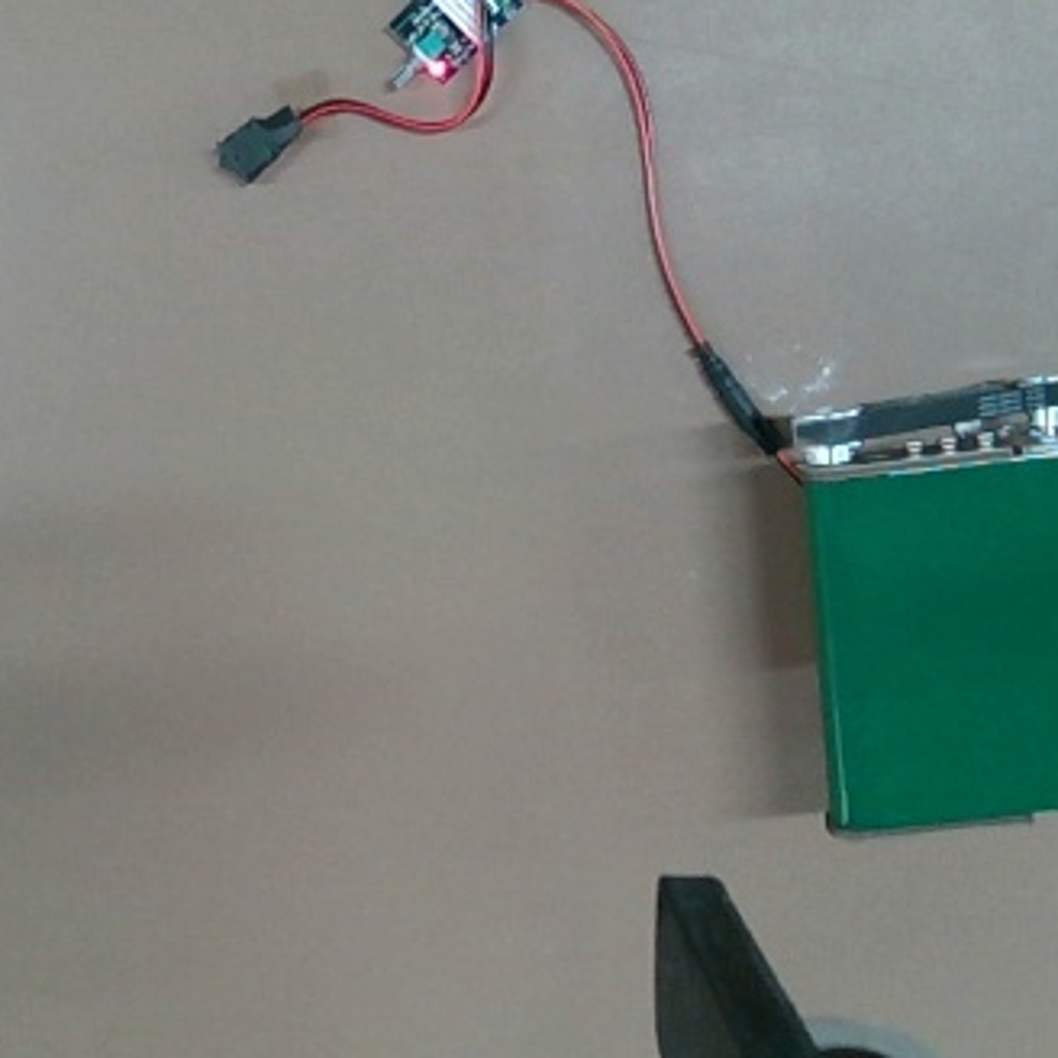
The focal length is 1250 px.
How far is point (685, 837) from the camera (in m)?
0.59
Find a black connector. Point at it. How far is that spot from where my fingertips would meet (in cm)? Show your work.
Where the fingertips would meet: at (296, 912), depth ≈ 16.4 cm
Black connector: at (259, 143), depth ≈ 54.8 cm
Forward = object depth - fingertip depth = 54.8 - 16.4 = 38.4 cm
Right of the fingertips ≈ -4.0 cm
Down from the fingertips ≈ -19.2 cm
Distance = sqrt(forward^2 + right^2 + down^2) = sqrt(38.4^2 + (-4.0)^2 + (-19.2)^2) = 43.1 cm
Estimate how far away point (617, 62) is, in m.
0.55
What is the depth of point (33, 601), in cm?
59.1
